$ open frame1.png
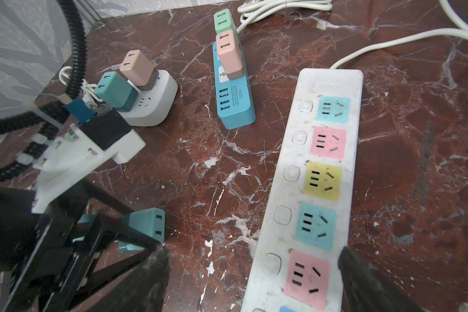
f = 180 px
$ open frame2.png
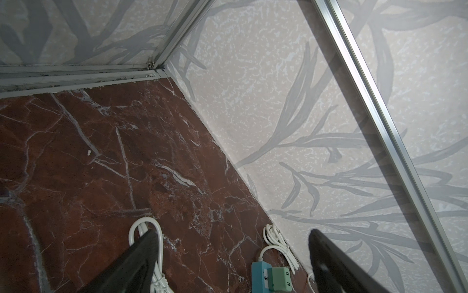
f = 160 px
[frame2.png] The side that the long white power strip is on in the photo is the left.
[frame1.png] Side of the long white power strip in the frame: right.
